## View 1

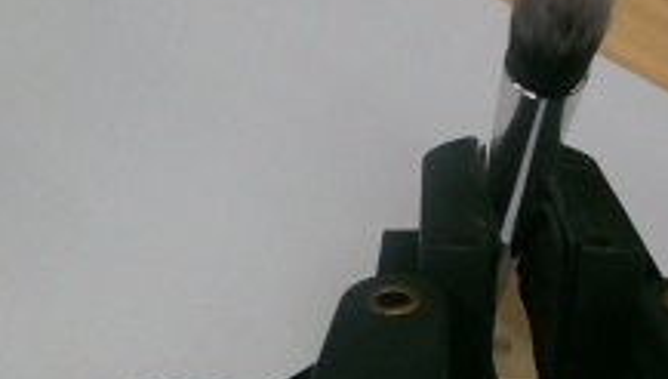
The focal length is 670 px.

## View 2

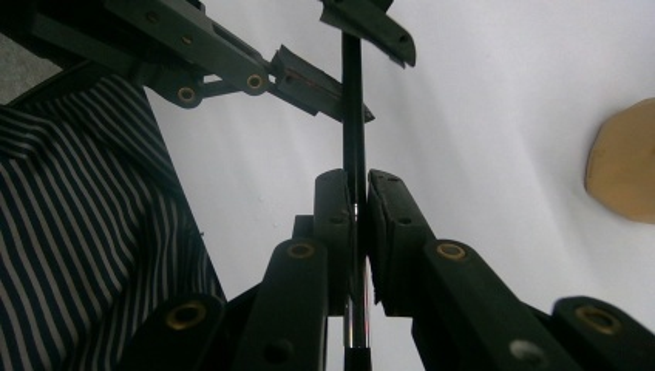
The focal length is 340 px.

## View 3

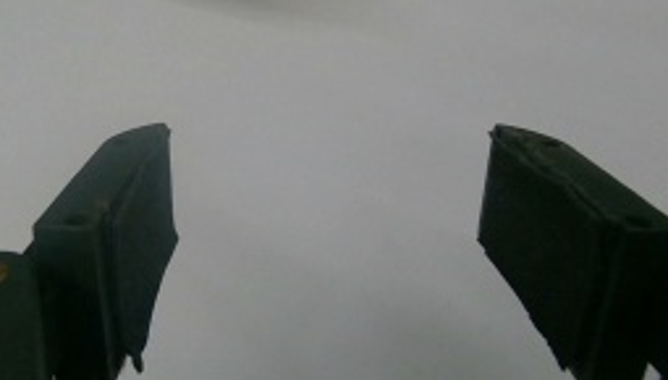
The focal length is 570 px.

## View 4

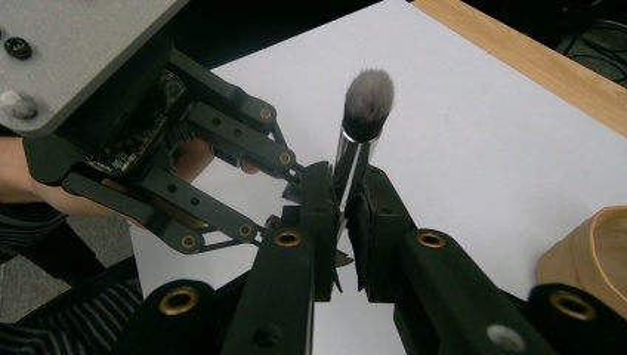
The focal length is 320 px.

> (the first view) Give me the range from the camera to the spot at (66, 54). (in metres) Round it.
Its depth is about 0.41 m.
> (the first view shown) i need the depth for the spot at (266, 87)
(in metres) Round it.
Approximately 0.38 m.
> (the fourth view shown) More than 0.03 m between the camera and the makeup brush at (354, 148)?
yep
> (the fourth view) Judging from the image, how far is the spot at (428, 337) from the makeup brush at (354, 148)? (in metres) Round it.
roughly 0.04 m
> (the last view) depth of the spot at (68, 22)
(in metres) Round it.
About 0.09 m.
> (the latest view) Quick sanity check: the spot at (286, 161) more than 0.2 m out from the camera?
nope
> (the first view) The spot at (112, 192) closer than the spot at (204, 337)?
nope
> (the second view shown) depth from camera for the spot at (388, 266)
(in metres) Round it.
The depth is 0.08 m.
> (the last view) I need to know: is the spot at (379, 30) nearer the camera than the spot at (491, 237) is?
nope
